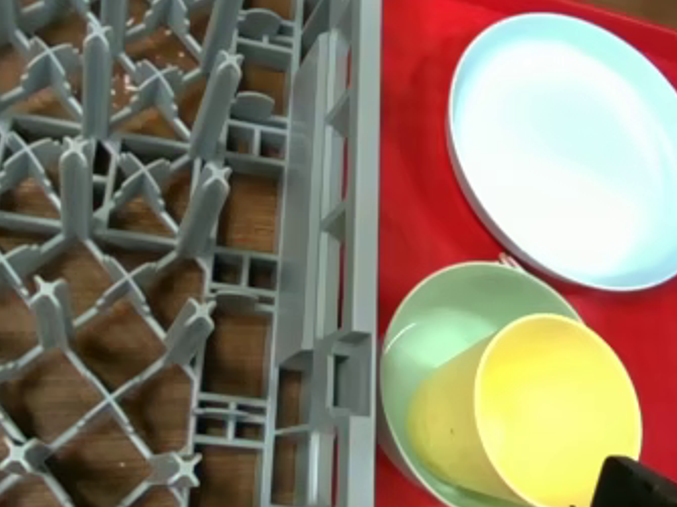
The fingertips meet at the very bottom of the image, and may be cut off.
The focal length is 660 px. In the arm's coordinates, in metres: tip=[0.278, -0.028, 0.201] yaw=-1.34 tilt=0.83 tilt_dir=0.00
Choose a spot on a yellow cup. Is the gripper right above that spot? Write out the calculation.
Yellow cup: at (524, 411)
Going straight down, the gripper lands at: (153, 491)
Gap right in the image ≈ 0.169 m
Gap up in the image ≈ 0.037 m
Image right, in the arm's axes = (cos(yaw), sin(yaw)) = (cos(-1.34), sin(-1.34)) = (0.229, -0.973)
Image up, in the arm's axes = (-sin(yaw), cos(yaw)) = (0.973, 0.229)
Move = gap right * image right + gap up * image up = 0.169 * (0.229, -0.973) + 0.037 * (0.973, 0.229) = (0.075, -0.156) m
Goal = tip + move = (0.278, -0.028) + (0.075, -0.156) = (0.353, -0.184) m
Length of the move = sqrt(0.075^2 + (-0.156)^2) = 0.173 m
Lined up (within 0.02 m)? 0.173 >= 0.02, so no
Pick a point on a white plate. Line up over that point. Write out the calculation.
White plate: at (578, 154)
Going straight down, the gripper lands at: (153, 491)
Gap right in the image ≈ 0.251 m
Gap up in the image ≈ 0.203 m
Image right, in the arm's axes = (cos(yaw), sin(yaw)) = (cos(-1.34), sin(-1.34)) = (0.229, -0.973)
Image up, in the arm's axes = (-sin(yaw), cos(yaw)) = (0.973, 0.229)
Move = gap right * image right + gap up * image up = 0.251 * (0.229, -0.973) + 0.203 * (0.973, 0.229) = (0.255, -0.198) m
Goal = tip + move = (0.278, -0.028) + (0.255, -0.198) = (0.533, -0.226) m
Length of the move = sqrt(0.255^2 + (-0.198)^2) = 0.323 m
Lined up to begin with (within 0.02 m)? 0.323 >= 0.02, so no
